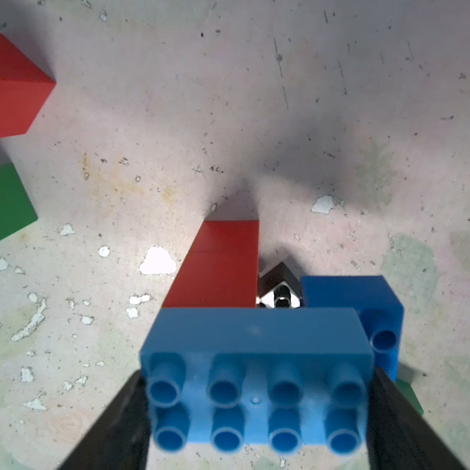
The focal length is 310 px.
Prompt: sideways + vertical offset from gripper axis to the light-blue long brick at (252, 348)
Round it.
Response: It needs 0 inches right and 1 inch up.

